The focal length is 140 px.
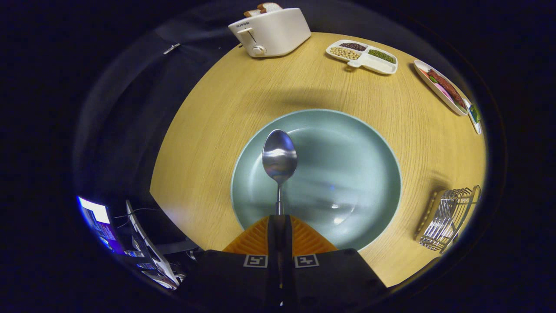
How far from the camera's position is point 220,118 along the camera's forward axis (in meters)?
0.284

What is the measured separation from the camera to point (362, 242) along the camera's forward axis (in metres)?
0.124

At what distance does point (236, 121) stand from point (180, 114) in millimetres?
285

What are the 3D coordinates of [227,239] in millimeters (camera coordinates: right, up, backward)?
(-93, -153, -200)

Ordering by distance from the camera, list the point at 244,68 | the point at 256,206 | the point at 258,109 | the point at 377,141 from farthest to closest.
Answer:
the point at 244,68
the point at 258,109
the point at 256,206
the point at 377,141

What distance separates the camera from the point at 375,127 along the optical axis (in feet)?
0.588

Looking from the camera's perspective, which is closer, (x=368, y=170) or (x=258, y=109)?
(x=368, y=170)

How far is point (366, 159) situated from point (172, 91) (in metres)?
0.870

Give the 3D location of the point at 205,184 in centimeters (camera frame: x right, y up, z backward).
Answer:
(-15.2, -5.0, -25.3)

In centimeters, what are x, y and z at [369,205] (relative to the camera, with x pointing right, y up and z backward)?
(11.2, -6.4, -15.1)

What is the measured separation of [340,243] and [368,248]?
0.042m

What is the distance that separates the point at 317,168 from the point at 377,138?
0.309 feet

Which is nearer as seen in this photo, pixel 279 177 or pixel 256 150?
pixel 279 177

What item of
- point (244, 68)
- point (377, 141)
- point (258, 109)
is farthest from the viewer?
point (244, 68)

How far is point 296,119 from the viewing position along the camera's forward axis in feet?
0.626

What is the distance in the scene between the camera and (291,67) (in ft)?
0.887

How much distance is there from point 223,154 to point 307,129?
159mm

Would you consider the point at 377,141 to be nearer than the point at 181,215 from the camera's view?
Yes

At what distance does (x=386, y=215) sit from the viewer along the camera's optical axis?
126mm

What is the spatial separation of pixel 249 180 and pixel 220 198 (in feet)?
0.267

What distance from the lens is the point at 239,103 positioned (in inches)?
10.94

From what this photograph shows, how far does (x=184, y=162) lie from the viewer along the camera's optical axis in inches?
11.53

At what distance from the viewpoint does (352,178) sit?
170 mm
